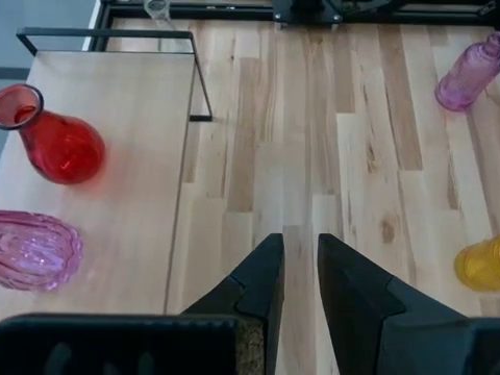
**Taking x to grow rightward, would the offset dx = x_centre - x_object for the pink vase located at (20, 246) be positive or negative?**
Positive

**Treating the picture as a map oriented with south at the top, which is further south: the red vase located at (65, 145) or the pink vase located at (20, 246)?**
The red vase

